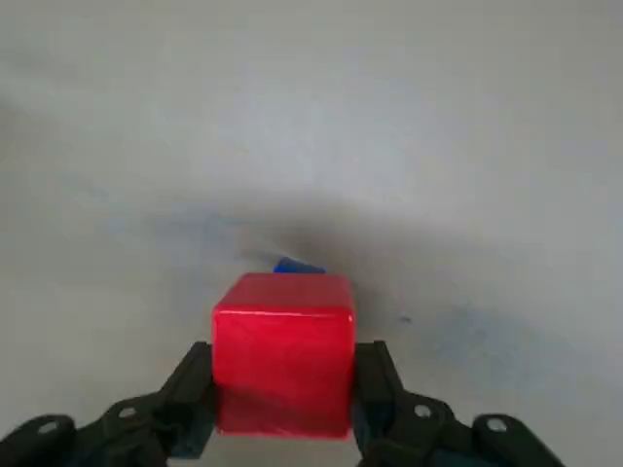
Given the red wooden cube at (283, 355) and the spot at (380, 74), return the one closer to the camera. Answer in JSON.
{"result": "red wooden cube at (283, 355)"}
Estimate the distance from the camera to the spot at (598, 195). I need it in centimeters. Answer in JSON.
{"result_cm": 24.6}
How far does the camera sit from the spot at (417, 136), in centimeters? Answer in JSON.
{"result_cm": 24.4}
